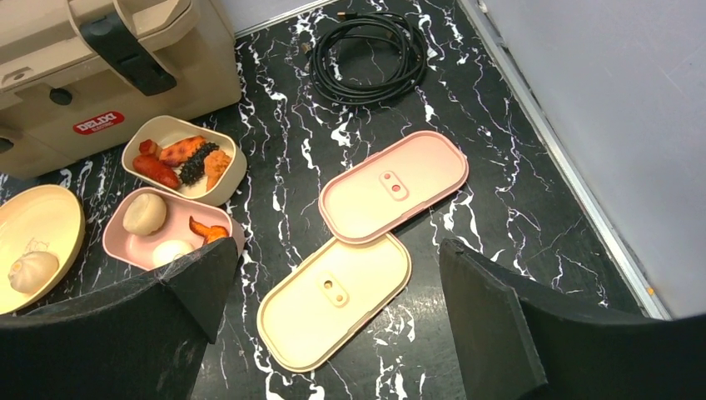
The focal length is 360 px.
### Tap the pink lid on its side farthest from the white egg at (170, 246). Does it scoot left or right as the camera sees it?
Left.

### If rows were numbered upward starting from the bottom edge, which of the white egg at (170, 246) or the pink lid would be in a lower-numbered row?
The white egg.

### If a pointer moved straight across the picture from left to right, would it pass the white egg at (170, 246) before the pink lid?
Yes.

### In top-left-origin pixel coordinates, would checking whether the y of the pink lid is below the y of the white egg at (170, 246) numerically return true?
Yes.

